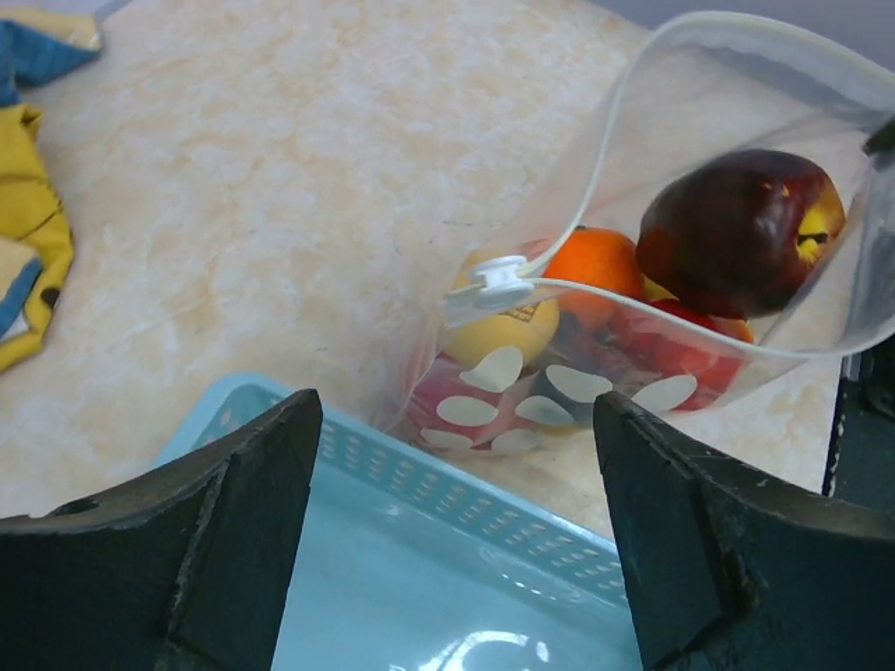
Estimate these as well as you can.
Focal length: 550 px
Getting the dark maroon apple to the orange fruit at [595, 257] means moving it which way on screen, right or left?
left
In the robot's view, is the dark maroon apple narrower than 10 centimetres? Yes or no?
Yes.
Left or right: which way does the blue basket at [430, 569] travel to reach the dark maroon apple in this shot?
right
